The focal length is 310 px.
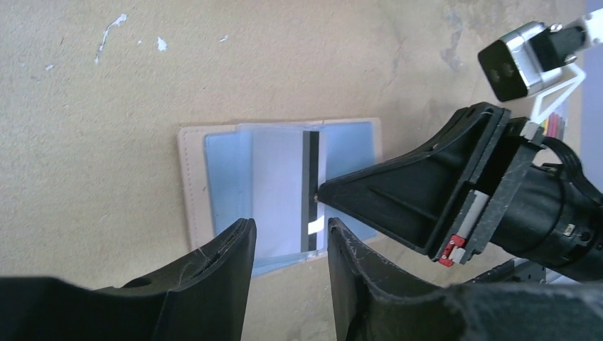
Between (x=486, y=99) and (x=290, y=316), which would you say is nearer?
(x=290, y=316)

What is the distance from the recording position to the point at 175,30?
0.173 m

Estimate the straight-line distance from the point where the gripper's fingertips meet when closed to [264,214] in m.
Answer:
0.063

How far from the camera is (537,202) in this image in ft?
0.584

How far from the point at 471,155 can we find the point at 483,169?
0.045ft

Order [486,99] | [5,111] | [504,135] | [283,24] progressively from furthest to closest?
[486,99]
[283,24]
[504,135]
[5,111]

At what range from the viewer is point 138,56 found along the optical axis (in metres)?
0.164

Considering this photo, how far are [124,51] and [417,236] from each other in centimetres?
20.1

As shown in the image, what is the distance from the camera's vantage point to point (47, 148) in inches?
5.76

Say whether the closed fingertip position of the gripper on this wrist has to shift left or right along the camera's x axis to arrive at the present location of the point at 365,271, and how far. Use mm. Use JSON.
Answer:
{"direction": "right", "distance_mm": 24}

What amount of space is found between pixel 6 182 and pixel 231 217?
4.30 inches

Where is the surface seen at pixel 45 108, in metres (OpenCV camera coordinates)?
(-0.125, -0.031, 0.145)

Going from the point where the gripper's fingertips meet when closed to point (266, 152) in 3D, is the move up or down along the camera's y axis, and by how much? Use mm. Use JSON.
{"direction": "up", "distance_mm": 39}

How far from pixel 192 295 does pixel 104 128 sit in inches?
5.19

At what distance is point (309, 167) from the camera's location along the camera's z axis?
8.46 inches

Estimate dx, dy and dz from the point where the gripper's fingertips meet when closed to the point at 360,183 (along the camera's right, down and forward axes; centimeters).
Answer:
(4.4, -1.8, 5.7)

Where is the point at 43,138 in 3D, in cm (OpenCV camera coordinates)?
(-12.6, -1.7, 14.5)

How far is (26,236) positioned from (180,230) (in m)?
0.070

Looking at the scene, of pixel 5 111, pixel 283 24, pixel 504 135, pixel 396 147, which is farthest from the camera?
pixel 396 147

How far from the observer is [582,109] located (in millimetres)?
494

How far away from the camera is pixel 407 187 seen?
196 mm

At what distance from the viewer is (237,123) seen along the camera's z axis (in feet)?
0.641

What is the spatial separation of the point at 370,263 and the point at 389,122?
0.199 metres

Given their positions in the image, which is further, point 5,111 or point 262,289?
point 262,289

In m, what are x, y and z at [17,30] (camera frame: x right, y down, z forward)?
(-0.132, -0.065, 0.138)

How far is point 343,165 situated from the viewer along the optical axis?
0.240 m

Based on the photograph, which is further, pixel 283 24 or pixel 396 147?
pixel 396 147
